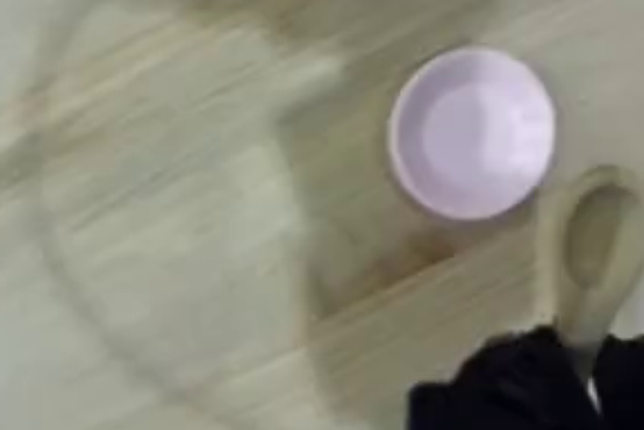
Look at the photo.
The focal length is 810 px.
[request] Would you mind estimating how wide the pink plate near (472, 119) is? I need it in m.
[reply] 0.080 m
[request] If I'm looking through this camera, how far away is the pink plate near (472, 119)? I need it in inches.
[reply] 15.3 in
